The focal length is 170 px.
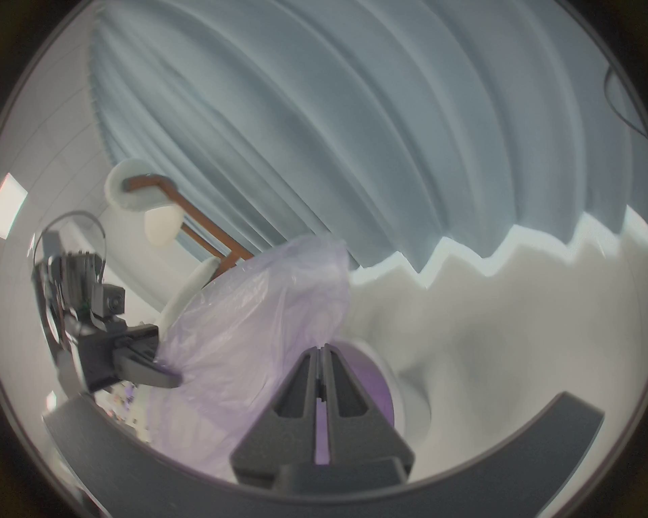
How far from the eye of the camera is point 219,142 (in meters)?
0.44

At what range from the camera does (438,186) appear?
31.8cm

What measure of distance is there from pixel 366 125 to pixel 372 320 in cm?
48.1

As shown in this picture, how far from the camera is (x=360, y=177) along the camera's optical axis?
301 mm

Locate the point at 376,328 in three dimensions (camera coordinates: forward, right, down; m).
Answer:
(0.451, 0.146, 0.188)

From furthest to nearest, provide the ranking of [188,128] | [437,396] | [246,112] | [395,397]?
[188,128] > [246,112] > [437,396] > [395,397]

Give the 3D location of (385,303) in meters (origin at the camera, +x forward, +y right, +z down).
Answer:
(0.486, 0.181, 0.127)

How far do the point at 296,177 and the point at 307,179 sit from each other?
2.9cm

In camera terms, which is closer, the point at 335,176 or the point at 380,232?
the point at 335,176

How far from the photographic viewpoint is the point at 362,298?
0.56 metres

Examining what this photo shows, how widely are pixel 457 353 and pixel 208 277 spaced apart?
58.5 centimetres

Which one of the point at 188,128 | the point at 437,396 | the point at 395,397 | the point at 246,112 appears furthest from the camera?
the point at 188,128

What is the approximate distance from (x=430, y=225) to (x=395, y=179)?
0.16 meters

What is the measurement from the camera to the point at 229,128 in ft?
1.14

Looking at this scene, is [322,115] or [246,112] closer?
[322,115]

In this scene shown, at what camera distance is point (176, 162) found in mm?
620

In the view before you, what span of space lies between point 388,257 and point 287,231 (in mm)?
374

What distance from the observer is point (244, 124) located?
33.2 centimetres

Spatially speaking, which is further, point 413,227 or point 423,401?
point 413,227

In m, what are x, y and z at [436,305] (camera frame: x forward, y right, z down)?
(0.375, 0.277, 0.109)

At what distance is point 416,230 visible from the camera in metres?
0.37

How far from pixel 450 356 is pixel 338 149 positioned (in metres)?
0.46

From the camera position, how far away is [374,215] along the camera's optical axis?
1.548 ft
